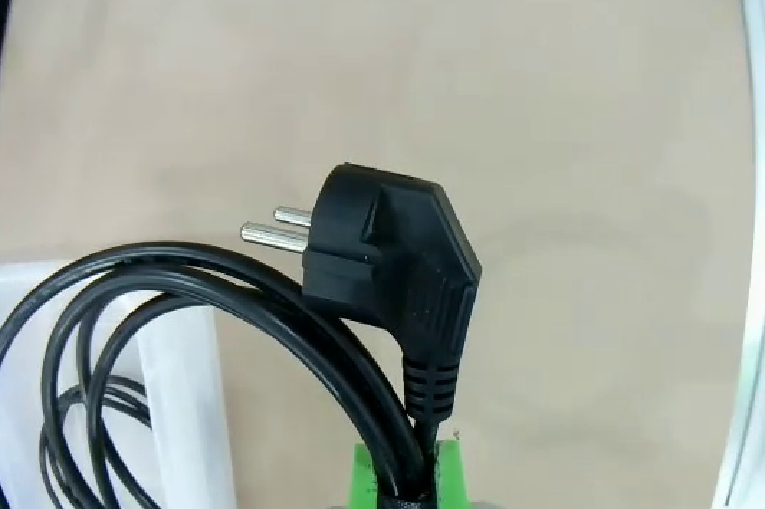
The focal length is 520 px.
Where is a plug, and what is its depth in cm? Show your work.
Position in the image: (390, 263)
Edge pixels: (349, 318), (456, 217)
Size in the image = sqrt((456 - 349)^2 + (318 - 217)^2) = 147 px
True size ≈ 3.4 cm
Depth = focal length * true size / size in the image = 520 * 3.4 / 147 = 12.0 cm
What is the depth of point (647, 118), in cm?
29.6
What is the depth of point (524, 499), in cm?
35.7
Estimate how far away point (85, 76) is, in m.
0.307
